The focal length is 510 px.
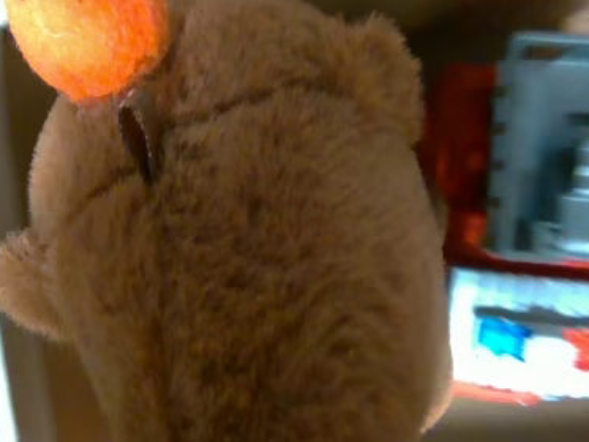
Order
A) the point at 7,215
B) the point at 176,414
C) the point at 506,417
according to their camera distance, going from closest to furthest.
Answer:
the point at 176,414
the point at 7,215
the point at 506,417

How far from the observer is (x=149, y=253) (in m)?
0.07

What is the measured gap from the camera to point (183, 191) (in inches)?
2.78

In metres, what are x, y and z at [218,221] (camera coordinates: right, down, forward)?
(-0.011, 0.000, 0.071)

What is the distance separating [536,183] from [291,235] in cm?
7.6

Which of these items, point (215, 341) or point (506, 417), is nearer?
point (215, 341)

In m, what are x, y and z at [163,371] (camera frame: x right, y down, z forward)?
(-0.017, 0.019, 0.065)

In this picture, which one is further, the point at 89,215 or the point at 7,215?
the point at 7,215

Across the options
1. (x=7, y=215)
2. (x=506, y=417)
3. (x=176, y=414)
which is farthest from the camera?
(x=506, y=417)

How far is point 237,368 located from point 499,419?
159 mm

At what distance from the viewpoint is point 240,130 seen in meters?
0.07

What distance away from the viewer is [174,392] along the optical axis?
0.06 meters

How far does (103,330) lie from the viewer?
0.07 metres

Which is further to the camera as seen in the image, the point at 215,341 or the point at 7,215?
the point at 7,215

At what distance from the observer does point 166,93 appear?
7.4 cm

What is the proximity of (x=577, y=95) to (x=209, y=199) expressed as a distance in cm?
9.6

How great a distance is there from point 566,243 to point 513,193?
0.051 feet

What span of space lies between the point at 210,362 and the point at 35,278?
0.03m

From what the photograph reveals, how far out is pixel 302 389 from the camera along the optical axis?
0.06 metres

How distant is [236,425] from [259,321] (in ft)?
0.04

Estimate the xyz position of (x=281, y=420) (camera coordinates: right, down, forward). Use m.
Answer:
(-0.002, 0.024, 0.062)

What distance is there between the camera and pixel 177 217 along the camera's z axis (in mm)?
70

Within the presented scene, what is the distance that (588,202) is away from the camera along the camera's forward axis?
11.9 cm
